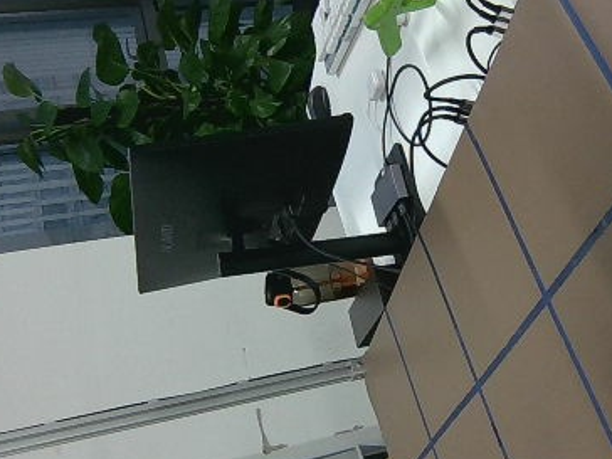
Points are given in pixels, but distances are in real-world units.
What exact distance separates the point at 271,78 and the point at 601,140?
2.402m

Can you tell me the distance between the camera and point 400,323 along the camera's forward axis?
49.31 inches

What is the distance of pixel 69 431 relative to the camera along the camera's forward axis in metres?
1.410

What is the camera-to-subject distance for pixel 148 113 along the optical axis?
3101 mm

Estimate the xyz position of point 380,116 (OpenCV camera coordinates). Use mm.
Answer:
(134, -202, 1380)

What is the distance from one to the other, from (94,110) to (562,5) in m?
2.583

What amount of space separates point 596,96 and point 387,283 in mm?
740

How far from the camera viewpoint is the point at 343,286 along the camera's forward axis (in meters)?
1.519

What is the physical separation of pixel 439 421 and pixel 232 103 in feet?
6.854

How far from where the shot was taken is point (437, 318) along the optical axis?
1101 millimetres

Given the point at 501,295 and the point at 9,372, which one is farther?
the point at 9,372

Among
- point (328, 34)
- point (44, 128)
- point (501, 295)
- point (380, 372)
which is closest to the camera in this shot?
point (501, 295)

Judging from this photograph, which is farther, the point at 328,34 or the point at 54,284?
the point at 54,284

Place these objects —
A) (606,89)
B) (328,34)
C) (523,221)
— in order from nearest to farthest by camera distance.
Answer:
(606,89), (523,221), (328,34)

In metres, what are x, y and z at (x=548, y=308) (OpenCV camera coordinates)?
(0.253, 0.083, 0.793)

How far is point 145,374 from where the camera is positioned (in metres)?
2.586

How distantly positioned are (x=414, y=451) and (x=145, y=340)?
1515mm

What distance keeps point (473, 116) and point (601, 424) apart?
37.0 centimetres

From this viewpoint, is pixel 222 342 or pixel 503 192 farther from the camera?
pixel 222 342

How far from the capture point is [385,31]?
1099mm

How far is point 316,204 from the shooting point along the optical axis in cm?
128.9

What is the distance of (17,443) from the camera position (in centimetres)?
138.9

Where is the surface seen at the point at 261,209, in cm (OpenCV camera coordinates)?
(-7.0, -3.3, 125.9)
